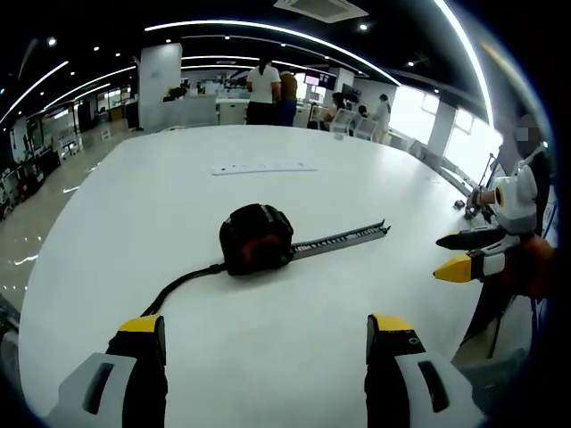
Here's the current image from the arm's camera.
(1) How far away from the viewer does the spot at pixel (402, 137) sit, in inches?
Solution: 148.2in
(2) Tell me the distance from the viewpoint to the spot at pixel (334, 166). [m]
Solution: 0.598m
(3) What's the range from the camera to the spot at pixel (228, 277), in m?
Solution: 0.233m
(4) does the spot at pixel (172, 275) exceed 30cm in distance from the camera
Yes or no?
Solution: no
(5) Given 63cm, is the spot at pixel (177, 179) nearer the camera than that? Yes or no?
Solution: yes
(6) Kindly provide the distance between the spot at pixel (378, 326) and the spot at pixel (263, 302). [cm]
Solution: 15.4cm
